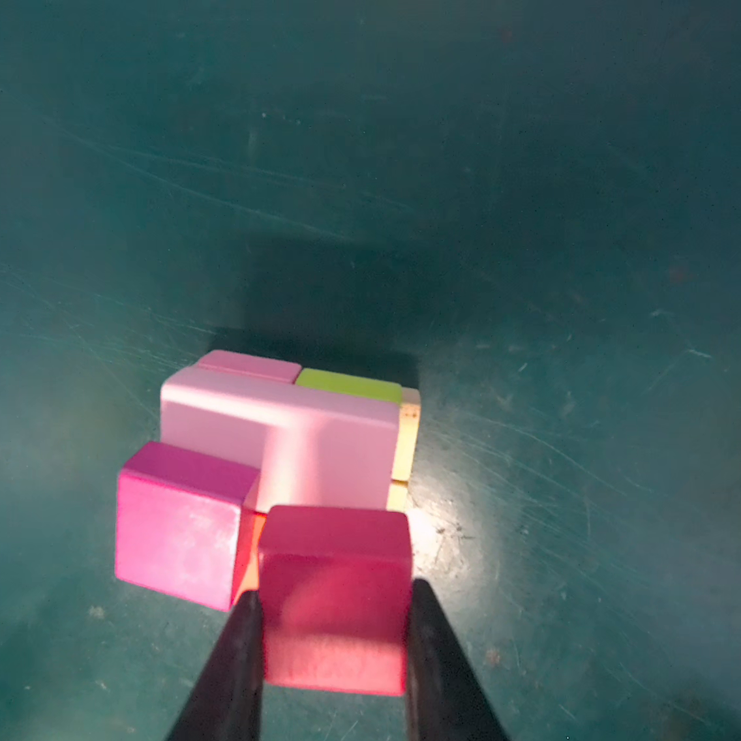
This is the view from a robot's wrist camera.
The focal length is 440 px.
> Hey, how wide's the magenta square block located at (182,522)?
Approximately 30 millimeters.
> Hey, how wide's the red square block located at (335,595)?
Approximately 28 millimeters.
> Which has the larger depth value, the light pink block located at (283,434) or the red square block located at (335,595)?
The light pink block.
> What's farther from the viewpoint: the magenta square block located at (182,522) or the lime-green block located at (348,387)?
The lime-green block.
